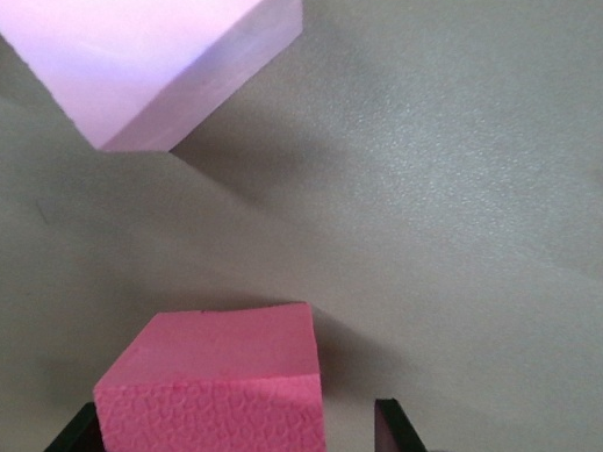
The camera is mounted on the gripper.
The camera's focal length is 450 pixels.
- the pink block at pixel (131, 45) side relative to gripper (left/right): left
- fingertip-to-red block at pixel (213, 417) lateral offset (centimeters; count left as positive): 0.5
- the pink block at pixel (131, 45) up/down offset (gripper frame) (centimeters; count down as positive): -11.1
